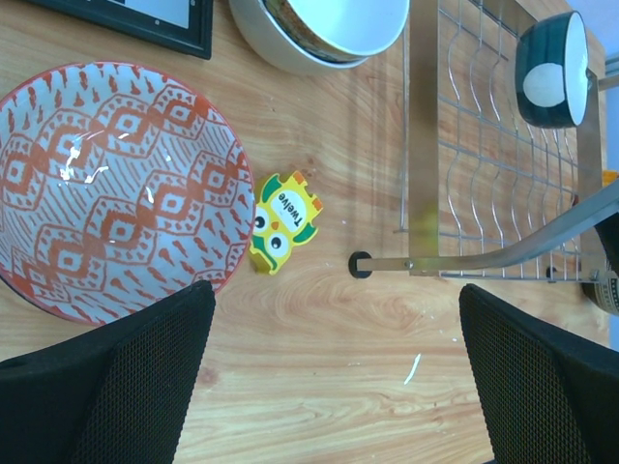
Between the spot at [574, 320] and the spot at [293, 386], the one that lies farther from the camera is the spot at [574, 320].
The depth of the spot at [532, 237] is 23 centimetres.
In this photo, of the spot at [428, 176] and the spot at [168, 428], the more distant one is the spot at [428, 176].
In the depth comparison of the spot at [500, 253] and the spot at [287, 233], the closer one is the spot at [500, 253].
Taking depth into account, the spot at [500, 253] and the spot at [428, 176] are 9 centimetres apart.
As the crow flies, the spot at [574, 320] to the spot at [293, 386] is 53 centimetres.
From the spot at [287, 233] to the spot at [168, 428] it is 19 centimetres.
